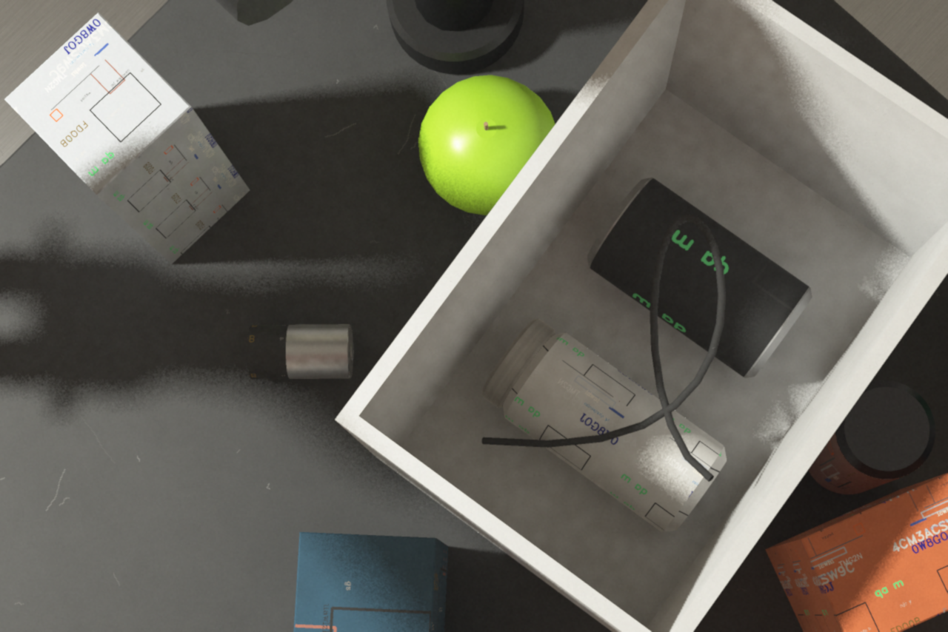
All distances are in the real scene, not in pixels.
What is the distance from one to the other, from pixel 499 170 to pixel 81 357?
11.36 inches

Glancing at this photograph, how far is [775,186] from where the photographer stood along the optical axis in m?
1.117

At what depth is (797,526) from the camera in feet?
3.562

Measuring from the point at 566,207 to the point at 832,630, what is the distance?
0.292 m

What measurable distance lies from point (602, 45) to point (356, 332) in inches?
9.39

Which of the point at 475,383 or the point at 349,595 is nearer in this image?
the point at 349,595

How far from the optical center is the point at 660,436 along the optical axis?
103.4cm

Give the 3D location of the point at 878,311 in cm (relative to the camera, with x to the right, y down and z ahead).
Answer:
(23.3, -0.2, 104.3)

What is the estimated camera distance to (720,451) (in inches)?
41.06

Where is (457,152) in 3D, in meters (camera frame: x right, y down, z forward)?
(-0.010, -0.096, 1.056)

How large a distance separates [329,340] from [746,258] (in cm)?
25.2

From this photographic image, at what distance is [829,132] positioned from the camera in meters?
1.003

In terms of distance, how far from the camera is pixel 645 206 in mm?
1052

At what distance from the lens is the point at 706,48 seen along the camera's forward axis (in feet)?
3.323

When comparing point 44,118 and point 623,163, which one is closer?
point 44,118

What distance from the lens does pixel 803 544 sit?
0.932 metres

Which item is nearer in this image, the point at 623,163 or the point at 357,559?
the point at 357,559
